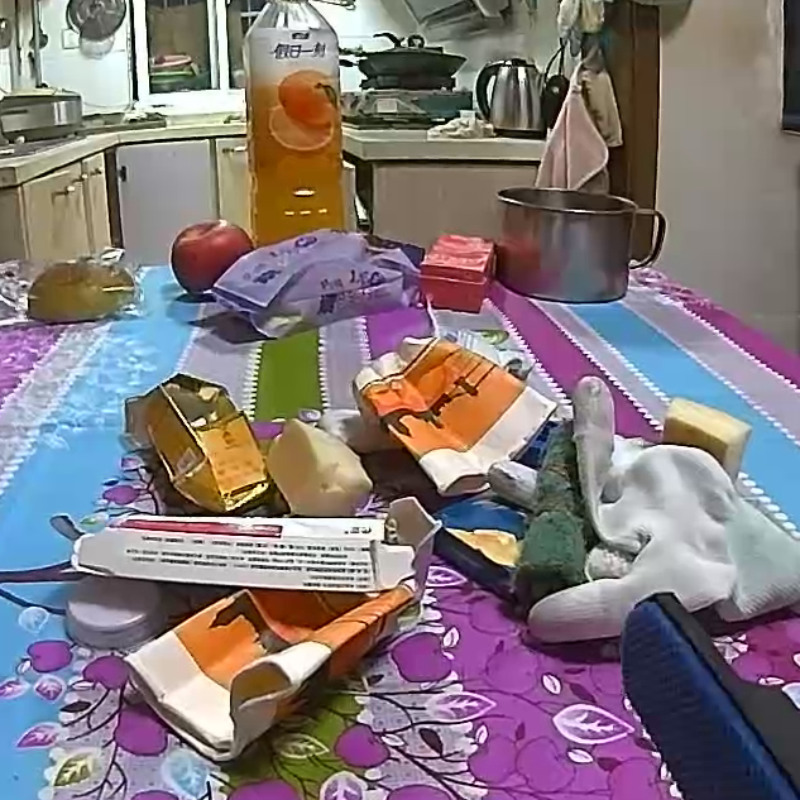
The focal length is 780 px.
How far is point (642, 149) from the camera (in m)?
1.458
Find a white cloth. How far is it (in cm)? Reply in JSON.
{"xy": [671, 544], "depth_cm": 25.6}
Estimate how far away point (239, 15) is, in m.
3.399
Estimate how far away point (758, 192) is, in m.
1.500
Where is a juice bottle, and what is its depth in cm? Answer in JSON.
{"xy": [295, 120], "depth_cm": 63.3}
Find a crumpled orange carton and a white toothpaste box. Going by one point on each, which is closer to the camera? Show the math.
Crumpled orange carton: pixel (267, 666), depth ≈ 20.9 cm
White toothpaste box: pixel (229, 552), depth ≈ 27.4 cm
Compare the depths: 20.9 < 27.4
Closer: crumpled orange carton
